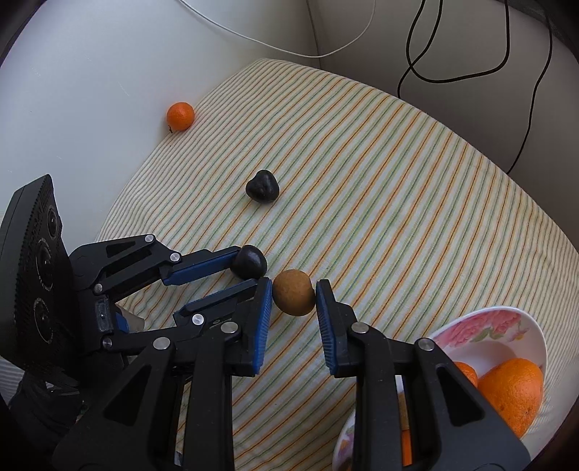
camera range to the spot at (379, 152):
16.6cm.
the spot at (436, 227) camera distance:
13.8cm.
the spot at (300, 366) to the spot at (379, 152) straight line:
17.3cm.
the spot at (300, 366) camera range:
13.0cm.
